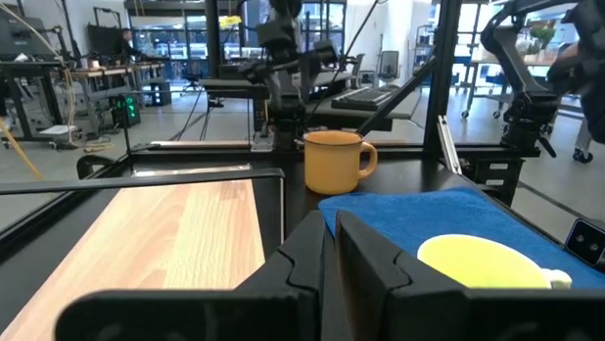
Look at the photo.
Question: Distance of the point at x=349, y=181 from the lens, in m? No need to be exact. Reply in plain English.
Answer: Somewhere near 0.6 metres.

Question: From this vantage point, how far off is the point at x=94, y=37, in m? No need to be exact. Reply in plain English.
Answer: I'd estimate 3.8 metres.

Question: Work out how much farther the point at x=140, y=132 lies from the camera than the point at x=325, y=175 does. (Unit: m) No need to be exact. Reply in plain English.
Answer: The gap is 3.0 metres.

